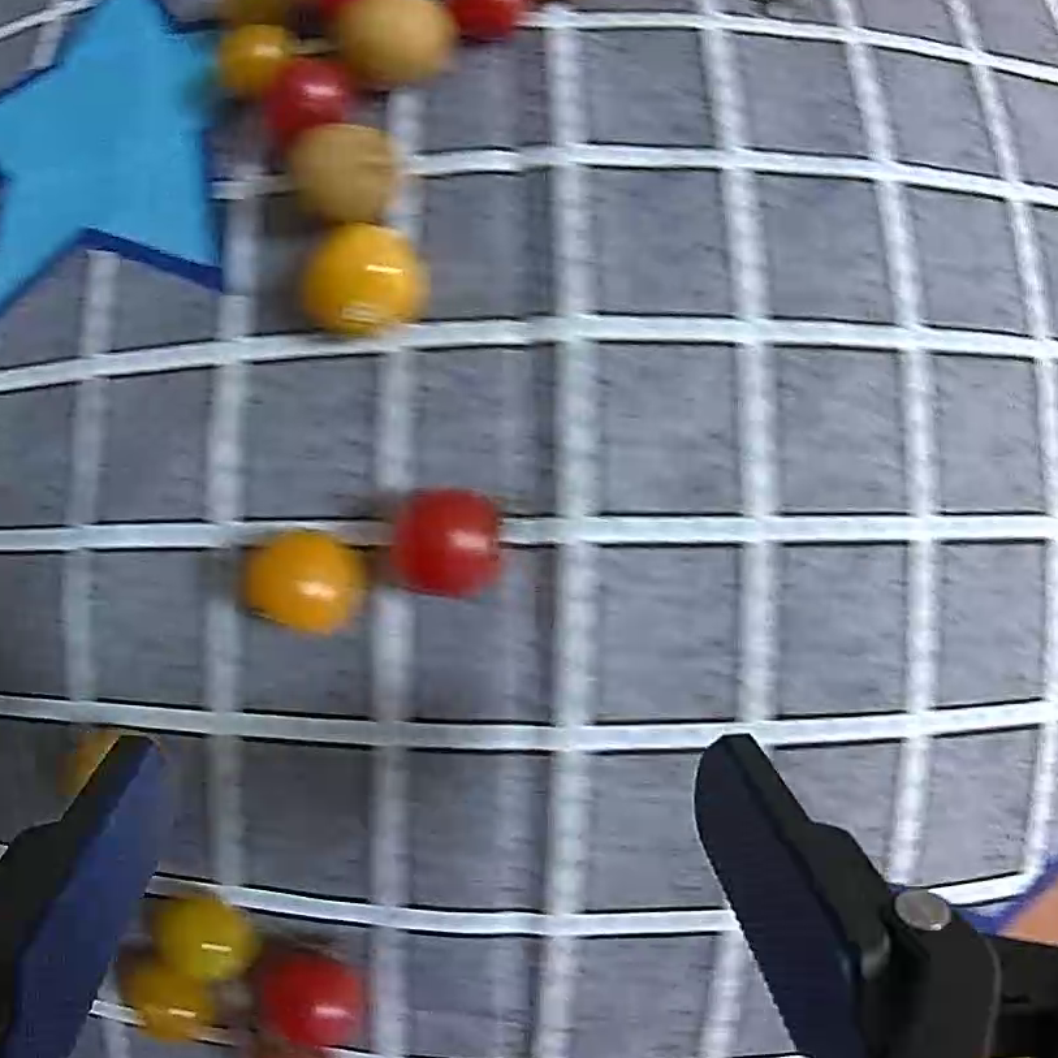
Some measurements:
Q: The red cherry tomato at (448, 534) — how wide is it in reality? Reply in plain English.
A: 0.021 m wide.
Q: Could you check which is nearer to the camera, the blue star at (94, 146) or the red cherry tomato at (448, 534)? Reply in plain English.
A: The red cherry tomato.
